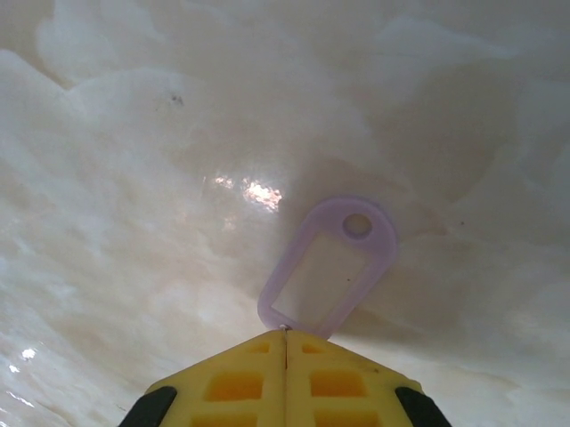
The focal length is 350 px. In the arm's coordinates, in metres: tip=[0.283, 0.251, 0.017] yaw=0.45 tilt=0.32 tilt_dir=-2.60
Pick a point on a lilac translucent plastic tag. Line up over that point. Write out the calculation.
Lilac translucent plastic tag: at (343, 248)
Where the gripper would land: (296, 326)
Offset right in the image ≈ 0.012 m
Offset up in the image ≈ 0.030 m
Image right, in the arm's axes = (cos(yaw), sin(yaw)) = (cos(0.45), sin(0.45)) = (0.900, 0.435)
Image up, in the arm's axes = (-sin(yaw), cos(yaw)) = (-0.435, 0.900)
Move = offset right × image right + offset up × image up = 0.012 × (0.900, 0.435) + 0.030 × (-0.435, 0.900) = (-0.002, 0.032) m
Target = tip + move = (0.283, 0.251) + (-0.002, 0.032) = (0.281, 0.283) m
Length of the move = √((-0.002)² + 0.032²) = 0.032 m
Lined up before moving (within 0.02 m)? 0.032 ≥ 0.02, so no
